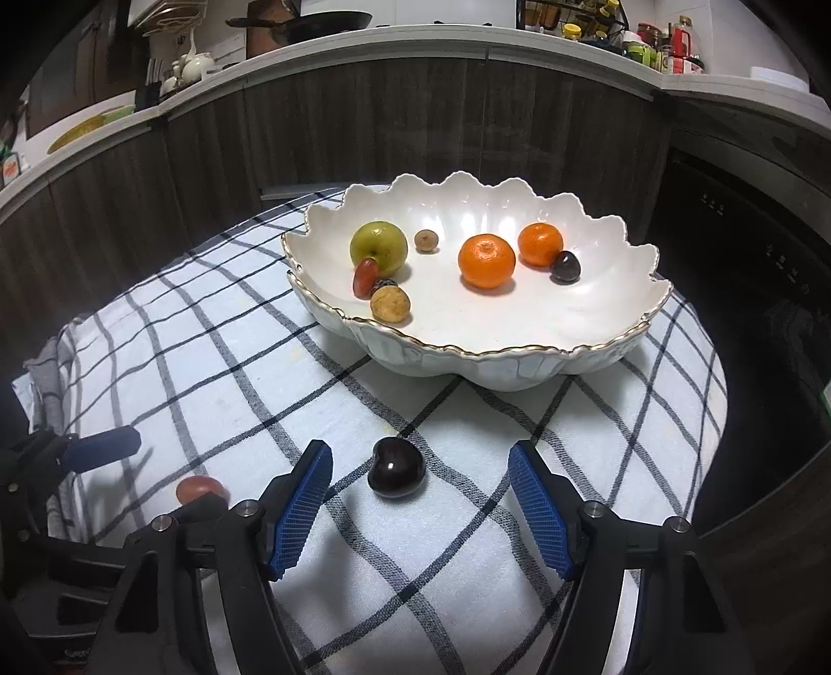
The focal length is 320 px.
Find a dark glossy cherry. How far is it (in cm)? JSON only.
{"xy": [397, 467], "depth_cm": 13.2}
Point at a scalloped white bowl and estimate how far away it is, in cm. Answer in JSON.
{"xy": [519, 363], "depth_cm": 12.2}
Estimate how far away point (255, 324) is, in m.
0.235
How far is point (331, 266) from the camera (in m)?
0.243
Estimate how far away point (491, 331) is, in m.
0.218
